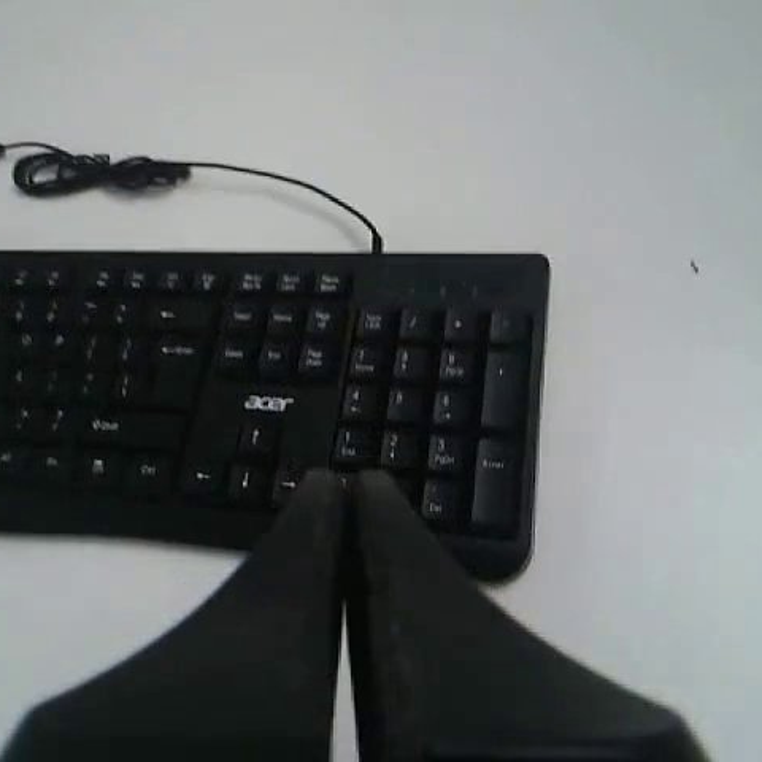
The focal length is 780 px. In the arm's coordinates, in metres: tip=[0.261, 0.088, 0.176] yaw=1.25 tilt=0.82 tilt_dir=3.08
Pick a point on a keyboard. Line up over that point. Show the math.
Keyboard: at (23, 392)
Where the gripper would land: (466, 651)
Gap right in the image ≈ -0.201 m
Gap up in the image ≈ 0.114 m
Image right, in the arm's axes = (cos(yaw), sin(yaw)) = (cos(1.25), sin(1.25)) = (0.315, 0.949)
Image up, in the arm's axes = (-sin(yaw), cos(yaw)) = (-0.949, 0.315)
Move = gap right × image right + gap up × image up = -0.201 × (0.315, 0.949) + 0.114 × (-0.949, 0.315) = (-0.172, -0.155) m
New position = tip + move = (0.261, 0.088) + (-0.172, -0.155) = (0.089, -0.067) m
Length of the move = √((-0.172)² + (-0.155)²) = 0.232 m
Lined up before the move (within 0.02 m)? 0.232 ≥ 0.02, so no
